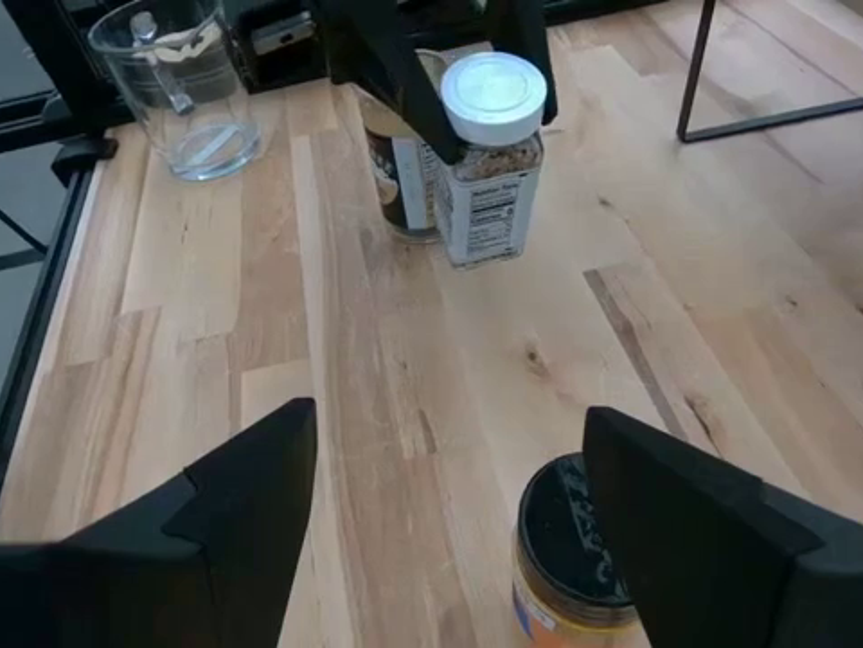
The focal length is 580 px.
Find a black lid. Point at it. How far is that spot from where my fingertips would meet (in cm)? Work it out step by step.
Where the fingertips would meet: pixel (456, 428), depth ≈ 10.9 cm
Black lid: pixel (560, 533), depth ≈ 16.5 cm
Forward = object depth - fingertip depth = 16.5 - 10.9 = 5.6 cm
Right of the fingertips ≈ 3.5 cm
Down from the fingertips ≈ 3.9 cm
Total distance = sqrt(forward^2 + right^2 + down^2) = sqrt(5.6^2 + 3.5^2 + 3.9^2) = 7.7 cm
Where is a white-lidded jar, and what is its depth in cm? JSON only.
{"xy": [495, 89], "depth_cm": 24.4}
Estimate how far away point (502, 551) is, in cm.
26.9
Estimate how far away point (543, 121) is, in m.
0.26
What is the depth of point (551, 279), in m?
0.37
